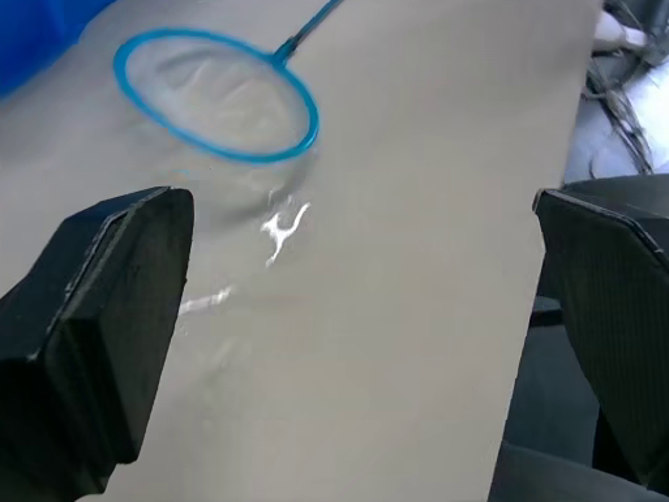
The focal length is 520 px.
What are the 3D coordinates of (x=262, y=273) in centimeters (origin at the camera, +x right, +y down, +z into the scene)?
(-2.3, 0.7, 16.6)

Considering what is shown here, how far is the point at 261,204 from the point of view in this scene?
6.98 inches

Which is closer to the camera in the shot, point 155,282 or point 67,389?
point 67,389

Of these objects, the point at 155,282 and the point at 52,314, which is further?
the point at 155,282

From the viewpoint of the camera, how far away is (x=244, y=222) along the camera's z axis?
17.3 cm

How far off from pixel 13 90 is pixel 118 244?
0.146m

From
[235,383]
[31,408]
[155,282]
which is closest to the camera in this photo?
[31,408]

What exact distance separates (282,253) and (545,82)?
15.9 cm

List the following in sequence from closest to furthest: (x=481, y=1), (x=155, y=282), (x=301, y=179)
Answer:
1. (x=155, y=282)
2. (x=301, y=179)
3. (x=481, y=1)

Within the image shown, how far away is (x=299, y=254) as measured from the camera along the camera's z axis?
172mm

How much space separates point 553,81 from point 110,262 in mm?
236

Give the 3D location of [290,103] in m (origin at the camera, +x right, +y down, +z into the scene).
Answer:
(-0.017, -0.057, 0.196)

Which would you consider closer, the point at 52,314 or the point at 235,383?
the point at 52,314

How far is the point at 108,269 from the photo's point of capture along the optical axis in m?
0.063

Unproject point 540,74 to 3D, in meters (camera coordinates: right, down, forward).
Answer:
(0.099, -0.085, 0.241)

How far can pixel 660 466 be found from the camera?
0.220ft

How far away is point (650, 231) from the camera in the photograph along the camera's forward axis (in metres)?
0.071

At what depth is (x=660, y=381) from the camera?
2.59 inches

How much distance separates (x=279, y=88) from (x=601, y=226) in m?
0.148

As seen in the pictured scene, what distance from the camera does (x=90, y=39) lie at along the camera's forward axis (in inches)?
7.46

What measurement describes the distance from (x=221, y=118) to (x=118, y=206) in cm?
11.7

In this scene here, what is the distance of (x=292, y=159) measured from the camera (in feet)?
0.613
